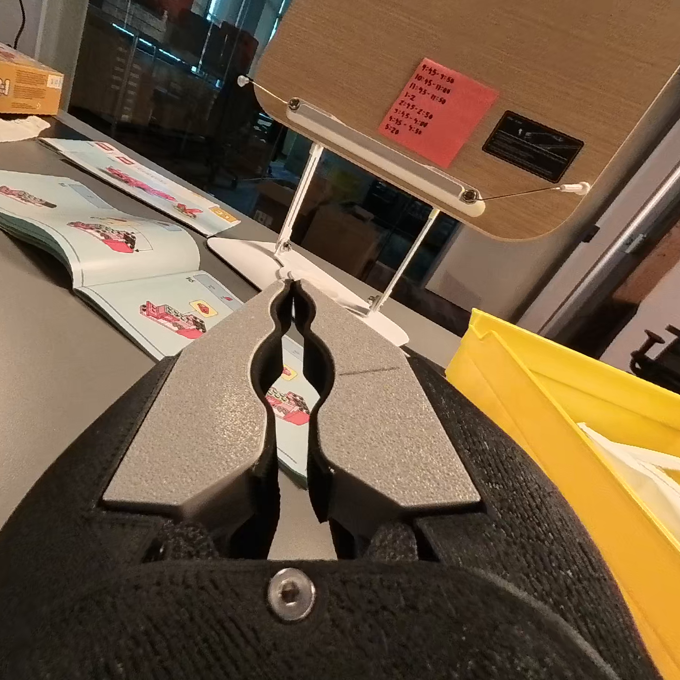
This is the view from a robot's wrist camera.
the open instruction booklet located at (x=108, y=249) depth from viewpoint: 26.6 cm
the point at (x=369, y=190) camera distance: 405.4 cm
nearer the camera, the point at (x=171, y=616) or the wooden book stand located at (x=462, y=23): the point at (x=171, y=616)
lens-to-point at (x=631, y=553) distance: 15.0 cm
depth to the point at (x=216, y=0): 423.0 cm
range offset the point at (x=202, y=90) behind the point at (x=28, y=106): 346.6 cm
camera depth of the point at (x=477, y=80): 36.4 cm
